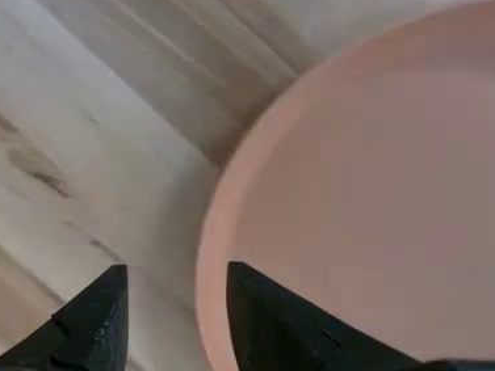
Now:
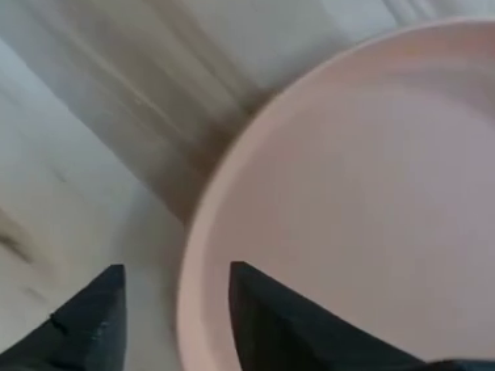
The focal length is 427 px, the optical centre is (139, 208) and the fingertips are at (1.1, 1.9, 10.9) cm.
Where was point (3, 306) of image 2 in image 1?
[48, 237]
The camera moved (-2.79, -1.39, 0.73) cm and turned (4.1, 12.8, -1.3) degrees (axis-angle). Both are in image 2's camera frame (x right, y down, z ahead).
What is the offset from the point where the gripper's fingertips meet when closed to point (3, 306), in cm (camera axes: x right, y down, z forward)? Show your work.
Match in image 1: (48, 237)
Lens distortion: small
Without the rotation = (48, 237) rotated by (-4.1, -12.8, 1.3) degrees = (-61, 268)
Parallax in x = -61 − 3 = -64 px
Pixels from centre = -61 − 139 = -200 px
Depth = (focal length × move right − pixels from centre × move ahead) / parallax = (427 × (-2.79) − (-200) × 0.73) / (-64) = (-1191.33 − (-146)) / (-64) = -1045.33 / (-64) = 16.3 cm
Right of the camera = (x − centre x) × depth / focal length = (3 − 139) × 16.3 / 427 = -5.2 cm
Down from the camera = (y − centre y) × depth / focal length = (306 − 208) × 16.3 / 427 = 3.7 cm
Offset = (right, down, depth) − fingertips = (-5.2, 3.7, 16.3) − (1.1, 1.9, 10.9) = (-6.3, 1.8, 5.4) cm
Between the fingers? no
